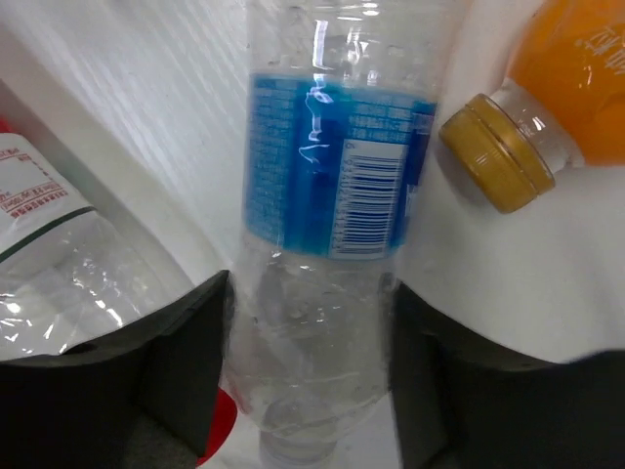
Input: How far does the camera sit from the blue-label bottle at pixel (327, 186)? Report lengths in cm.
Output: 9.8 centimetres
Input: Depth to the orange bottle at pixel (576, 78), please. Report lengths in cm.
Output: 10.2 centimetres
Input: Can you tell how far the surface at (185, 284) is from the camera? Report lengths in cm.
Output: 17.4 centimetres
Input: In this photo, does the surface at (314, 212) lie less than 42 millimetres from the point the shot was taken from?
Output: nope
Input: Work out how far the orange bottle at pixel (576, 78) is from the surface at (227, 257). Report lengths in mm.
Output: 140 millimetres
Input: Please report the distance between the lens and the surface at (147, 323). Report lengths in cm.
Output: 9.3 centimetres
